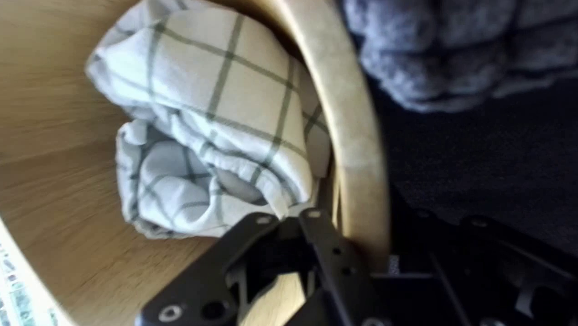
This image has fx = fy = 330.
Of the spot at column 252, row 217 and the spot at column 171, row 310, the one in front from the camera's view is the spot at column 171, row 310.
